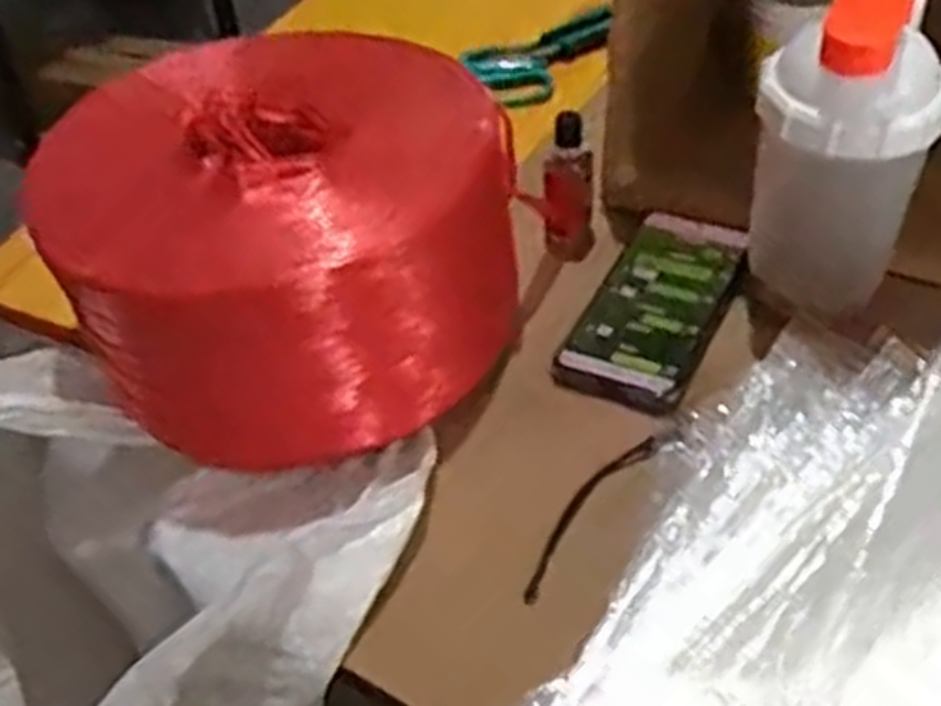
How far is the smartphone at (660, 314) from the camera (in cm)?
68.8
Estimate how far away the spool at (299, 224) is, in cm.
65.5
